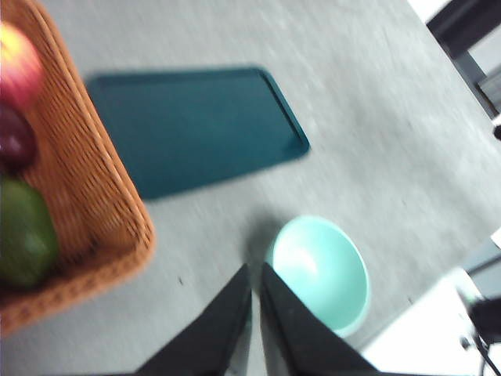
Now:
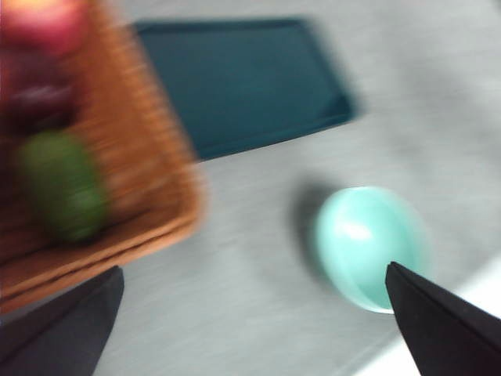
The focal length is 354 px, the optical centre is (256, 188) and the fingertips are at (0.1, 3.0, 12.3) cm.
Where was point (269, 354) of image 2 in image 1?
out of view
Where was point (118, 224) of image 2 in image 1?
[67, 266]
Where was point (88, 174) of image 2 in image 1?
[43, 218]
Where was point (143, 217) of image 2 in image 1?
[93, 258]
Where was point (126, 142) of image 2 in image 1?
[80, 186]
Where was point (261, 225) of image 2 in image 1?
[215, 259]
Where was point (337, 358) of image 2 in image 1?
out of view
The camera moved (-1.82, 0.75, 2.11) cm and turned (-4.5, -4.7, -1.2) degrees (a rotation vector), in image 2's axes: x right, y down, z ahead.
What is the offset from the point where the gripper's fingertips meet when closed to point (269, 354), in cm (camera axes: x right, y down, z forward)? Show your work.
Same point in image 1: out of view, so can't triangulate
Depth ≈ 31.8 cm
Right of the camera = (x − centre x) × depth ÷ focal length = (269 − 256) × 31.8 ÷ 354 = 1.2 cm
Down from the camera = (y − centre y) × depth ÷ focal length = (354 − 188) × 31.8 ÷ 354 = 14.9 cm
Offset = (right, down, depth) − fingertips = (1.2, 14.9, 31.8) − (0.1, 3.0, 12.3) = (1.1, 11.9, 19.5) cm
Between the fingers? no
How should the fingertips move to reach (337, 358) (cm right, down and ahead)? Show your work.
Same point in image 1: out of view, so can't triangulate
Depth ≈ 34.4 cm
Right of the camera = (x − centre x) × depth ÷ focal length = (337 − 256) × 34.4 ÷ 354 = 7.9 cm
Down from the camera = (y − centre y) × depth ÷ focal length = (358 − 188) × 34.4 ÷ 354 = 16.5 cm
Offset = (right, down, depth) − fingertips = (7.9, 16.5, 34.4) − (0.1, 3.0, 12.3) = (7.8, 13.5, 22.1) cm
Between the fingers? no
